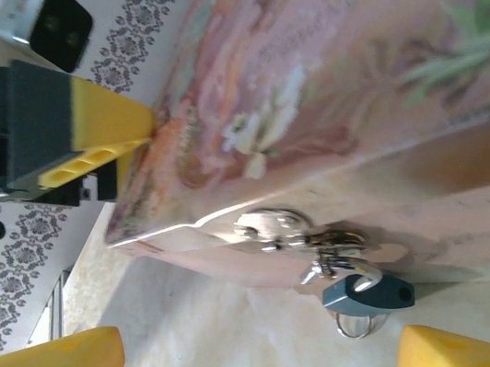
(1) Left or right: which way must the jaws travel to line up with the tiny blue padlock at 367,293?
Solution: right
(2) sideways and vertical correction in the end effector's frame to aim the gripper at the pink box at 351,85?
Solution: right: 1.8 centimetres, up: 6.3 centimetres
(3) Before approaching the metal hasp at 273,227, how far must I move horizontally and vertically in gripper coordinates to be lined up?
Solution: right: 0.3 centimetres, up: 2.9 centimetres
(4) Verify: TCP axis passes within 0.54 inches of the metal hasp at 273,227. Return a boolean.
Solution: false
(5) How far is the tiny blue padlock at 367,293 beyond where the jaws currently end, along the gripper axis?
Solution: approx. 2.6 centimetres
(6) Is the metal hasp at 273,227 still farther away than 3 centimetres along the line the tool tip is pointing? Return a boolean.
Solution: false
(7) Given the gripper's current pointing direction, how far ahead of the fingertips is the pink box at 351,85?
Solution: approx. 0.6 centimetres
